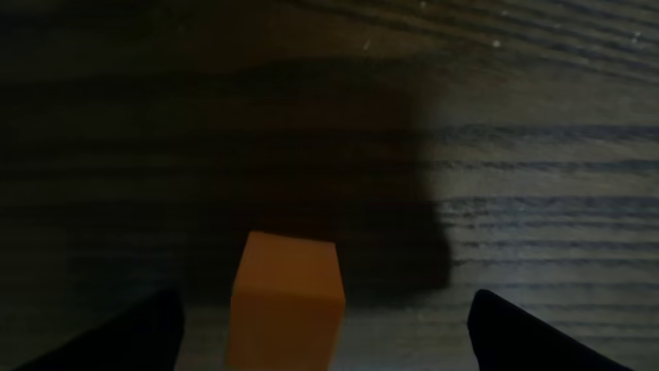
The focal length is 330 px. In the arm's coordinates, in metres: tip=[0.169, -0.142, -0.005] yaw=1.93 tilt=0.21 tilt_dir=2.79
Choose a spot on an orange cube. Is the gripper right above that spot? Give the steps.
Orange cube: at (285, 299)
Spot straight below the gripper: (322, 309)
Gap right in the image ≈ -0.010 m
Gap up in the image ≈ 0.014 m
Image right, in the arm's axes = (cos(yaw), sin(yaw)) = (cos(1.93), sin(1.93)) = (-0.352, 0.936)
Image up, in the arm's axes = (-sin(yaw), cos(yaw)) = (-0.936, -0.352)
Move = gap right * image right + gap up * image up = -0.010 * (-0.352, 0.936) + 0.014 * (-0.936, -0.352) = (-0.010, -0.014) m
Target = tip + move = (0.169, -0.142) + (-0.010, -0.014) = (0.159, -0.156) m
Distance to move = sqrt((-0.010)^2 + (-0.014)^2) = 0.017 m
Lined up (within 0.02 m)? 0.017 < 0.02, so yes
